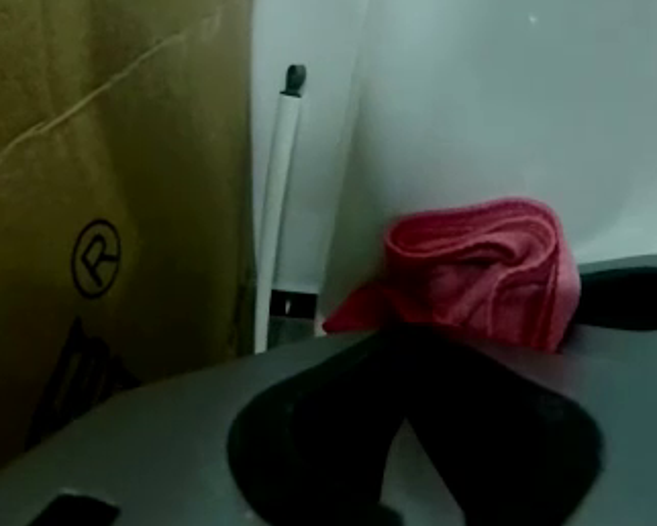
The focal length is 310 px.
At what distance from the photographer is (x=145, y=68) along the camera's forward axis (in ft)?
0.398

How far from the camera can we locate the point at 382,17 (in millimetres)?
211

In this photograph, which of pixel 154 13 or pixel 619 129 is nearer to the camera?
pixel 154 13

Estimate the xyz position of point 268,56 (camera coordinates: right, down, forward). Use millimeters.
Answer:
(-68, -196, 259)

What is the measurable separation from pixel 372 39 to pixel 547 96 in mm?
177

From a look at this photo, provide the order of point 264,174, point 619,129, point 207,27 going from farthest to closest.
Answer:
point 264,174
point 619,129
point 207,27

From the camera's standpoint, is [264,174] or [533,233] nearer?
[533,233]

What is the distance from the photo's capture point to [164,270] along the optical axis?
199 millimetres

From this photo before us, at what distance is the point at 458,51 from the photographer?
0.206m

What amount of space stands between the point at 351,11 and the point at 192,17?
153mm

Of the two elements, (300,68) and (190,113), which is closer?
(190,113)

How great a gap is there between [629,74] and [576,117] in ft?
0.258

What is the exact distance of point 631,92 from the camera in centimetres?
17.7

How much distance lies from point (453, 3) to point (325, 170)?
227 mm

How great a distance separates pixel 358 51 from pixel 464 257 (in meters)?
0.240

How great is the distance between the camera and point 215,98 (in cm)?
21.2

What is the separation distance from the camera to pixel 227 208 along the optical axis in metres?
0.311

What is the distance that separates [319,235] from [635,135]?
0.405m

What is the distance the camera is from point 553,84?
7.78 inches

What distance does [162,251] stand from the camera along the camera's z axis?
0.191 m

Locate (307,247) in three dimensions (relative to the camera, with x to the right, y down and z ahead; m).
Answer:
(-0.030, -0.021, 0.444)

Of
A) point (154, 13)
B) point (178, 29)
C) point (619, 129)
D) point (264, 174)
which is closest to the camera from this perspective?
point (154, 13)

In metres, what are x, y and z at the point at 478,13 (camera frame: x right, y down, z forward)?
(0.121, -0.208, 0.181)
